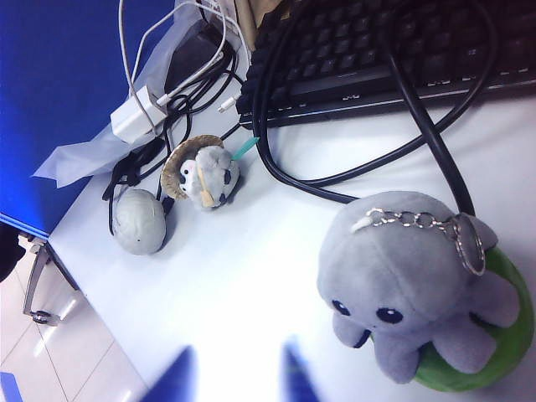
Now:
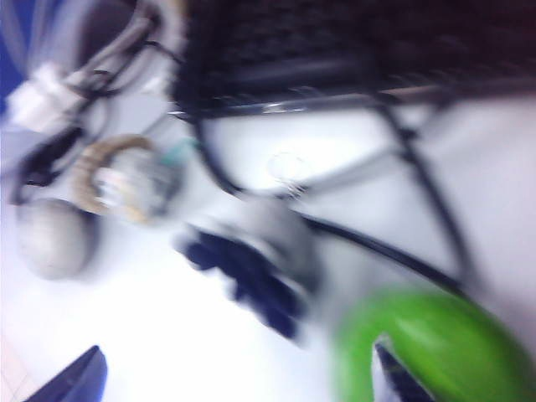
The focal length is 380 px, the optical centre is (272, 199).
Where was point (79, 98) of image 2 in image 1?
[166, 116]
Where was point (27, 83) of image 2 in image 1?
[127, 103]
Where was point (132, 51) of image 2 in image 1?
[212, 78]
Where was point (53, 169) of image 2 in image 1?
[141, 172]
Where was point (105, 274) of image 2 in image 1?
[180, 252]
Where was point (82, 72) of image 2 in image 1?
[170, 95]
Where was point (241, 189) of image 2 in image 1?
[294, 179]
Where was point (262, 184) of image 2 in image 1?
[310, 177]
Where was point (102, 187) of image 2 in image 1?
[186, 175]
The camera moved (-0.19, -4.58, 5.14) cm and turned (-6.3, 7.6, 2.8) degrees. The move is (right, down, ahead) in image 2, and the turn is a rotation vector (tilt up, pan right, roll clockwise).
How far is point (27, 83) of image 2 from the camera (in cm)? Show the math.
In image 1: (127, 103)
Lens distortion: small
Corrected for the turn = (127, 103) rotated by (6.3, -7.6, -2.8) degrees = (53, 58)
Parallax in x = 53 - 27 = 26 px
Pixels from centre = 53 - 272 = -219 px
Depth = (focal length * move right - pixels from centre * move ahead) / parallax = (380 * (-0.19) - (-219) * 5.14) / 26 = (-72.2 - (-1125.66)) / 26 = 1053.46 / 26 = 40.5 cm
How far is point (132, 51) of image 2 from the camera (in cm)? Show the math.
In image 1: (212, 78)
Lens distortion: small
Corrected for the turn = (212, 78) rotated by (6.3, -7.6, -2.8) degrees = (148, 30)
Parallax in y = 30 - 51 = -21 px
Pixels from centre = 30 - 199 = -169 px
Depth = (focal length * move down - pixels from centre * move ahead) / parallax = (380 * (-4.58) - (-169) * 5.14) / (-21) = (-1740.4 - (-868.66)) / (-21) = -871.74 / (-21) = 41.5 cm
